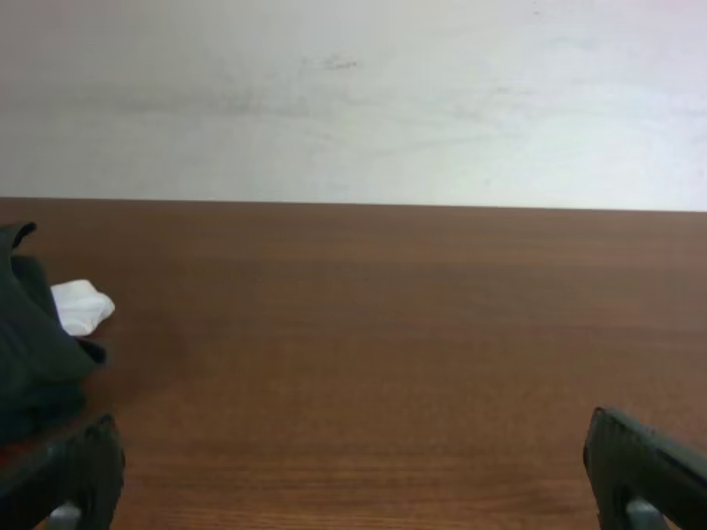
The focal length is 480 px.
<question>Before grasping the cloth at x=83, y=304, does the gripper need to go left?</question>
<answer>Yes</answer>
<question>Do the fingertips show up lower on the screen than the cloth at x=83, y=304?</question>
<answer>Yes.</answer>
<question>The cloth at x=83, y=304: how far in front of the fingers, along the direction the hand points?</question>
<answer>I'd say 256 millimetres.</answer>
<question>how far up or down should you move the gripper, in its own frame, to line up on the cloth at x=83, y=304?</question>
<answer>Move the gripper 122 millimetres down.</answer>
